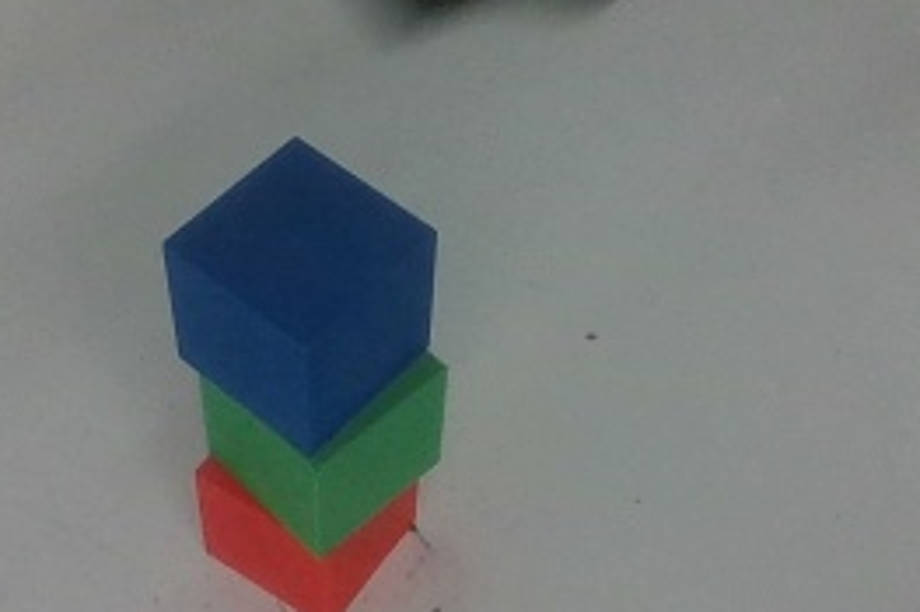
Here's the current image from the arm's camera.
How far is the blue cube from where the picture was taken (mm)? 398
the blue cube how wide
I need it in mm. 71
